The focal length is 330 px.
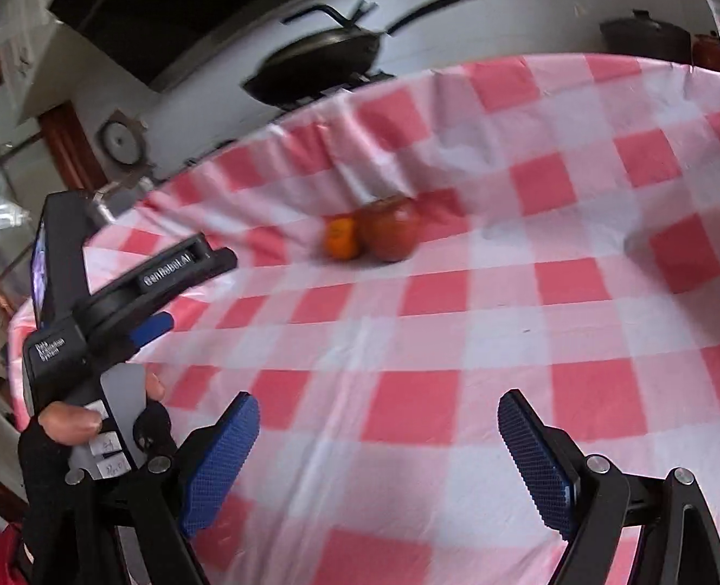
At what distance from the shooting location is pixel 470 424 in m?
0.170

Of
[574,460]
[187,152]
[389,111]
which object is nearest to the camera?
[574,460]

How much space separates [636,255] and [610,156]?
94mm

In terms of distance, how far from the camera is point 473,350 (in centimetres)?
21.3

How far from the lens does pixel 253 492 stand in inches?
7.06

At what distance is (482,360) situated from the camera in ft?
0.664

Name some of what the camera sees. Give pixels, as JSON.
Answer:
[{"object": "black fingerless glove", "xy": [42, 464]}]

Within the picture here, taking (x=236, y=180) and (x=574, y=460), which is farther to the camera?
(x=236, y=180)

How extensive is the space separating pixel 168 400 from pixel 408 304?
259 millimetres

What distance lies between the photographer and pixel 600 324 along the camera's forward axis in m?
0.182

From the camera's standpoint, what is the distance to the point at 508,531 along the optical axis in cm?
11.4

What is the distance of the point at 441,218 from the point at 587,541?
32.5cm

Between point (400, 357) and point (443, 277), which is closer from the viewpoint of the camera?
point (400, 357)

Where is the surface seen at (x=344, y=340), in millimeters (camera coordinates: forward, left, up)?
(269, 13, -39)

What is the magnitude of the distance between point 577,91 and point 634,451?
285 mm

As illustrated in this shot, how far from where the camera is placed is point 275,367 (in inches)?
10.76

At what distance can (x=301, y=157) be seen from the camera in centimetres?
33.7

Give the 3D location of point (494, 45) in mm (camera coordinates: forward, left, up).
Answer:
(634, -333, 644)
